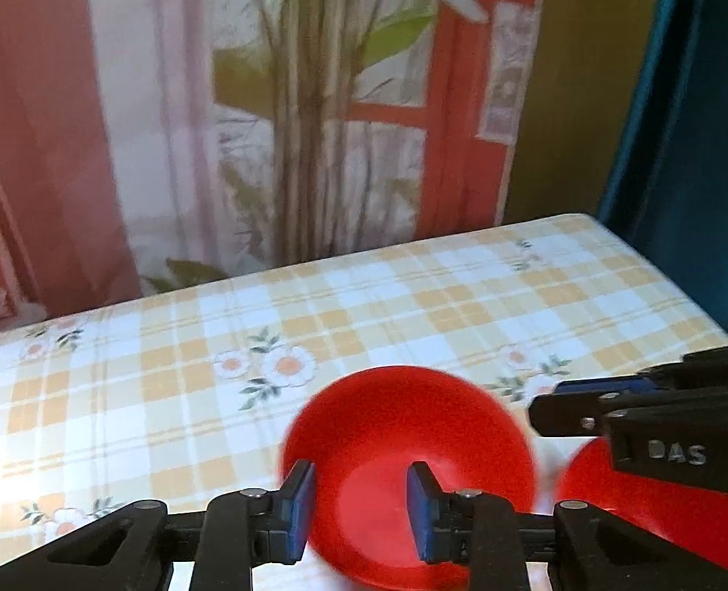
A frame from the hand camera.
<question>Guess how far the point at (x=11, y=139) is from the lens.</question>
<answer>29.4 centimetres</answer>
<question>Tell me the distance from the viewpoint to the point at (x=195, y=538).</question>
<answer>8.2 centimetres</answer>
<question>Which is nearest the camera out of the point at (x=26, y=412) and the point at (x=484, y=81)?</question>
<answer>the point at (x=26, y=412)</answer>
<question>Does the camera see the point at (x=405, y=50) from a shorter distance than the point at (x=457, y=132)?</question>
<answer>yep</answer>
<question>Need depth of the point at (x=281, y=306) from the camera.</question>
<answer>34.8 centimetres</answer>
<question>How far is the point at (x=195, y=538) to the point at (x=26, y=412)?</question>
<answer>25.4 centimetres</answer>
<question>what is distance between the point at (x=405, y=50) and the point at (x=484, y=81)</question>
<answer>8.4 centimetres</answer>
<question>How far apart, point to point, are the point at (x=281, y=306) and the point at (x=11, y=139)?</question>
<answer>26.2 centimetres</answer>
